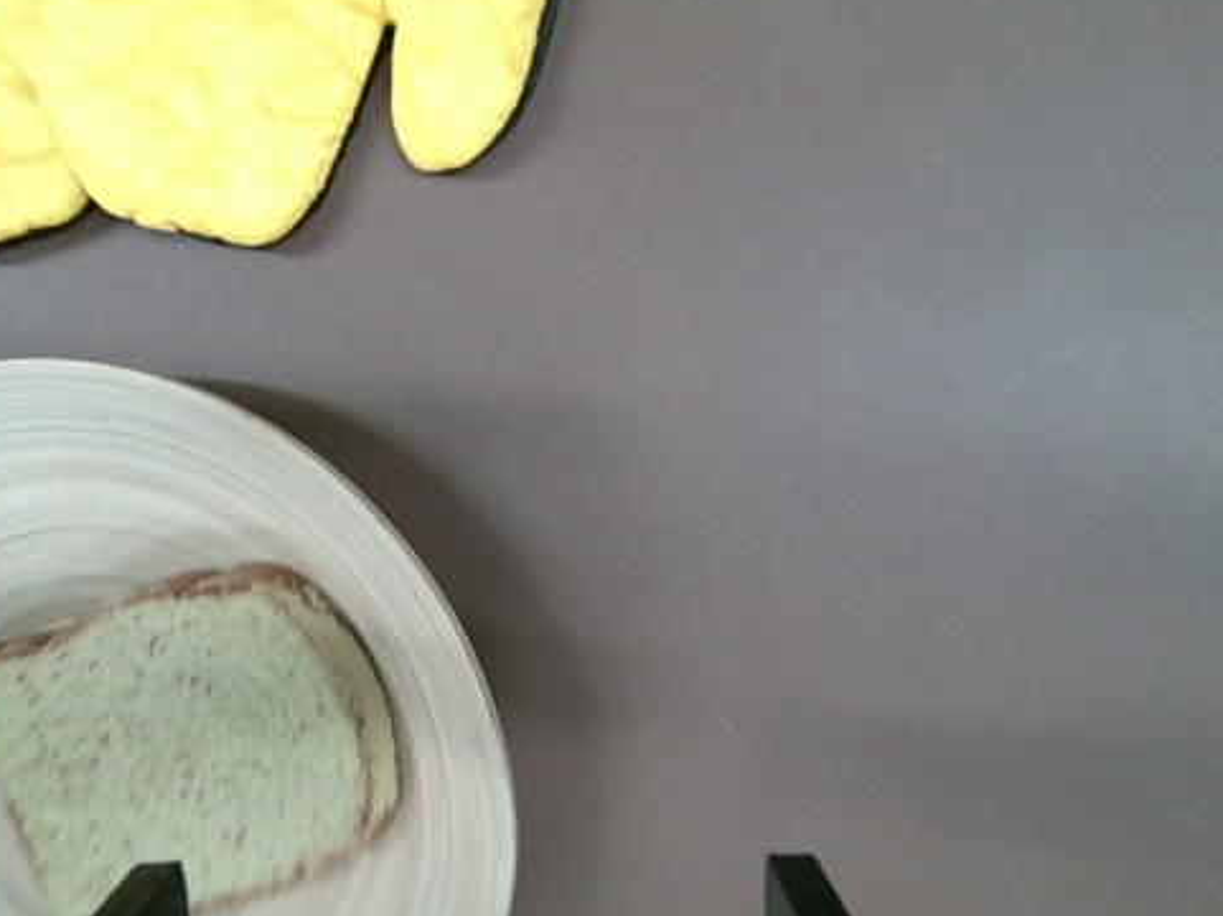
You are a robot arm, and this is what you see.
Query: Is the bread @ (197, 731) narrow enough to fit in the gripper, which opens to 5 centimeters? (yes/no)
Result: No.
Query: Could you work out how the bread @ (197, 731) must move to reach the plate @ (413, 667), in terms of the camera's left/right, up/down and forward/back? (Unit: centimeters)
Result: Right: 7.0 centimeters, then up: 2.2 centimeters, then back: 0.9 centimeters.
